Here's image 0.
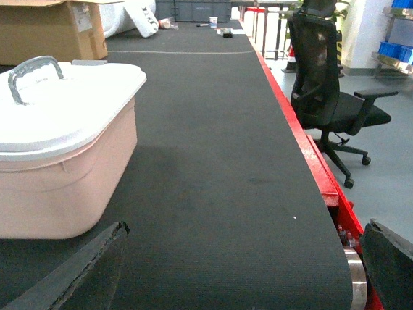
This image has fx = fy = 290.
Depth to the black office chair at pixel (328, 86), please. Its depth is about 62.4 in.
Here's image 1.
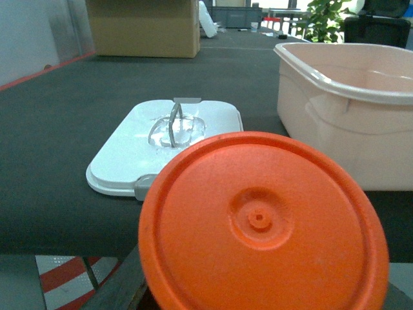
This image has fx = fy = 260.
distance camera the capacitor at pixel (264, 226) I'd say 2.6 in.
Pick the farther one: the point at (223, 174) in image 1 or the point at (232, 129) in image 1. The point at (232, 129) in image 1, it's more distant.
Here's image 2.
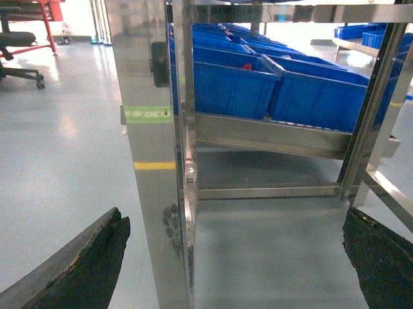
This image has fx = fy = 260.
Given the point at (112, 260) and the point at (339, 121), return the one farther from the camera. The point at (339, 121) is the more distant one.
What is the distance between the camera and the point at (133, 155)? Roughly 8.9 in from the viewpoint.
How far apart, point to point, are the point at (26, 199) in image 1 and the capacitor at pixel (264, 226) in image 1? Best guess: 14.8 in.
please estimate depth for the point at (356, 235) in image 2 Around 3.6 in.
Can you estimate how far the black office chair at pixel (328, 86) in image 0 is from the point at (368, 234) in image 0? The distance is about 65.5 in.
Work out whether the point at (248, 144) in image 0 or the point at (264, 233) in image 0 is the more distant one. The point at (248, 144) in image 0, by depth.
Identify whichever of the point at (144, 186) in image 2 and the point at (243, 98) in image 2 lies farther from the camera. Probably the point at (243, 98) in image 2.
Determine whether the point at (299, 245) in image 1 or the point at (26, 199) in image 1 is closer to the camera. The point at (299, 245) in image 1 sits closer.
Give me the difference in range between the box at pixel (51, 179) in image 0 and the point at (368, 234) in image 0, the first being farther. Around 8.5 in deeper.
